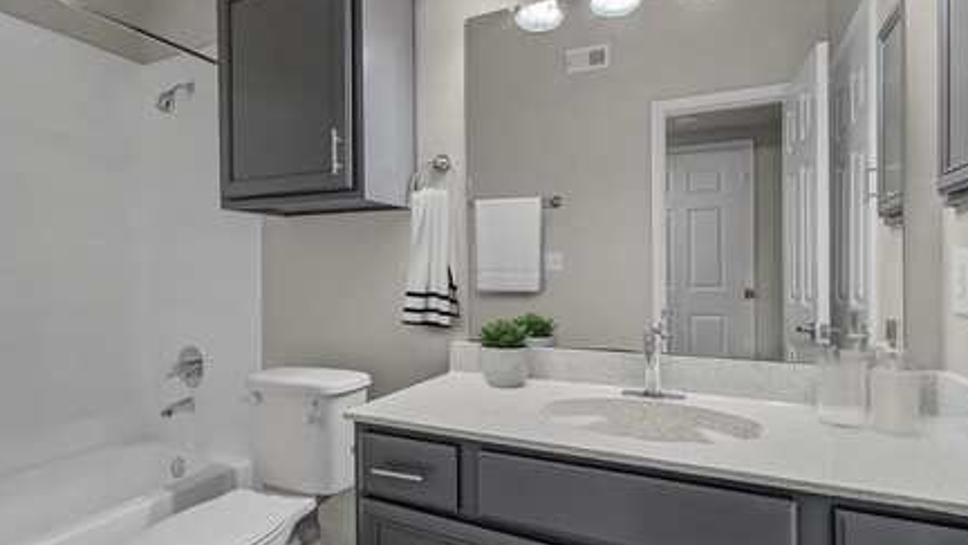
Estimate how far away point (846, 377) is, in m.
1.207
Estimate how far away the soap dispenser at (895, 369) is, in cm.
114.1
